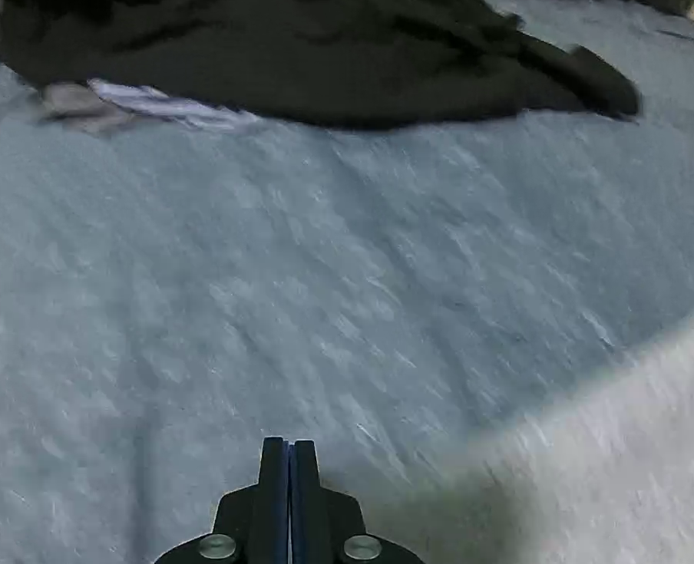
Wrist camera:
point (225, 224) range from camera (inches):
10.2
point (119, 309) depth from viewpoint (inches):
8.4
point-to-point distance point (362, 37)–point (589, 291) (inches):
11.5
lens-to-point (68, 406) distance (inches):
7.0
